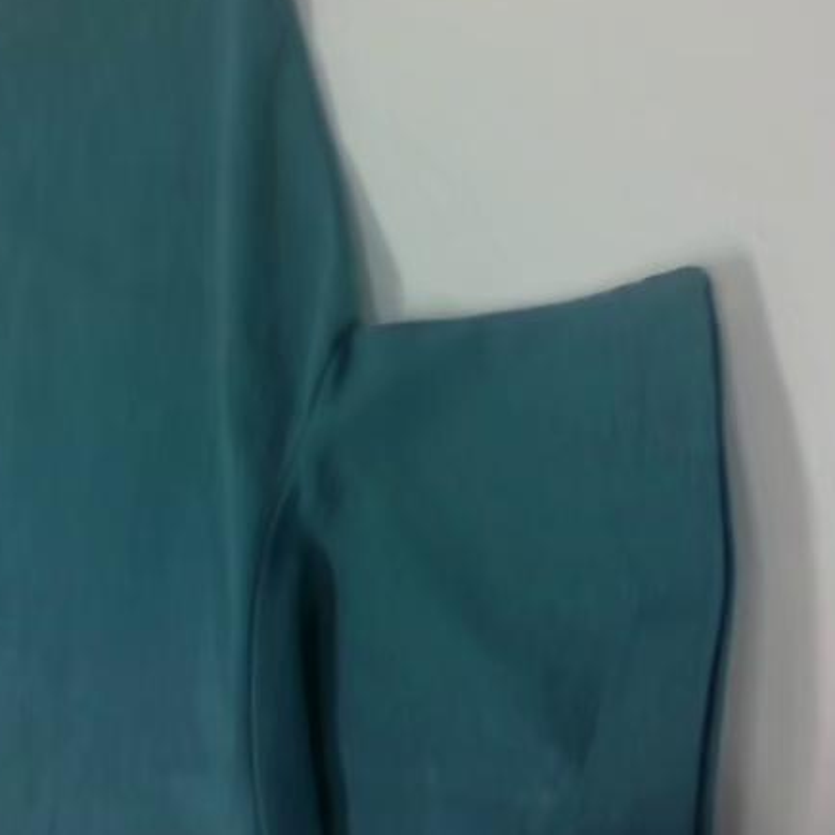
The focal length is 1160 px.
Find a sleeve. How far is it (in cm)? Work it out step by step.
Location: (508, 500)
Endpoints: (311, 595), (729, 568)
Apparent size = √((729 − 311)² + (595 − 568)²) = 419 px
Actual size ≈ 8.6 cm
Distance = focal length × actual size ÷ apparent size = 1160 × 8.6 ÷ 419 = 23.8 cm
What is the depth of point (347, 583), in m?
0.25
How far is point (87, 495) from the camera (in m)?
0.32
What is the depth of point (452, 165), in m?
0.27
